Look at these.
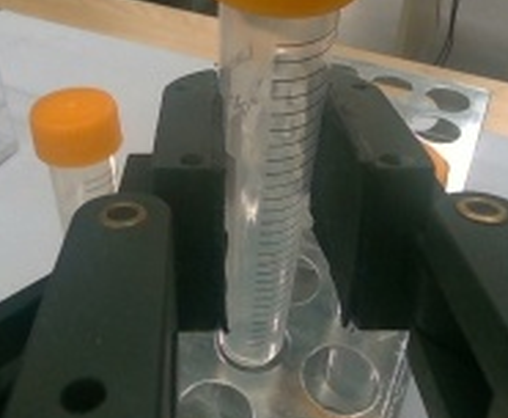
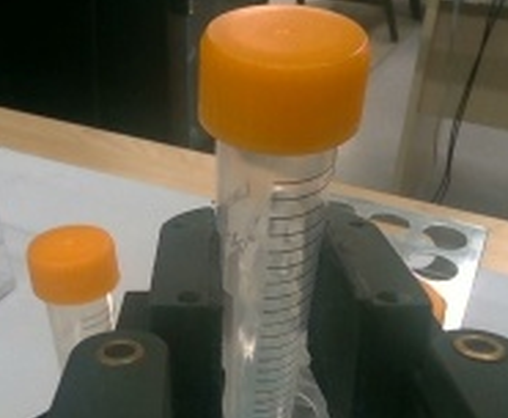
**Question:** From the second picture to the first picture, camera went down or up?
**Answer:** down

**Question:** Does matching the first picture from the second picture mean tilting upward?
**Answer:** no

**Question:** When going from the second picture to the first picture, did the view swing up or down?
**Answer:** down

